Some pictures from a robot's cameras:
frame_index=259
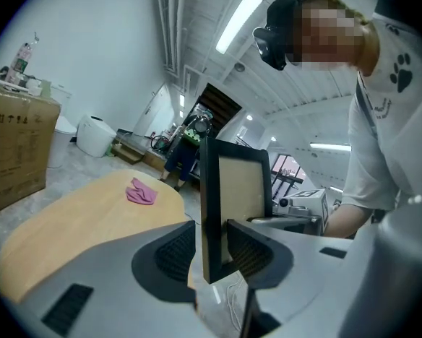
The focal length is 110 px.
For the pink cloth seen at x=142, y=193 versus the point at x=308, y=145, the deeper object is the point at x=308, y=145.
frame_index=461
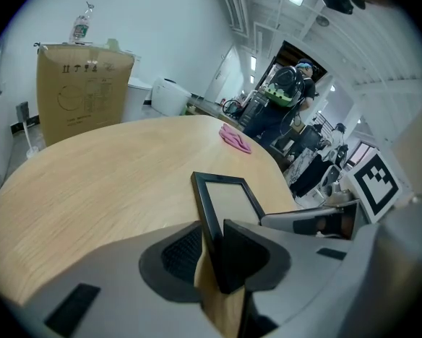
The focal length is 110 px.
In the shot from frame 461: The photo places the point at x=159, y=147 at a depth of 0.6 ft.
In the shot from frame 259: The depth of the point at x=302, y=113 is 5.8 ft.
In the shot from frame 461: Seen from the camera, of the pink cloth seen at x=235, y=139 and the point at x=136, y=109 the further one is the point at x=136, y=109.
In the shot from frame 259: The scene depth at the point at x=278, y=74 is 4.8 ft.
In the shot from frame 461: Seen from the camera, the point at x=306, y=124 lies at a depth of 6.0 ft.
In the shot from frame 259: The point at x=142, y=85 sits 6.6 ft from the camera.
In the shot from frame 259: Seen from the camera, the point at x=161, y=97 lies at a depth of 11.2 ft.
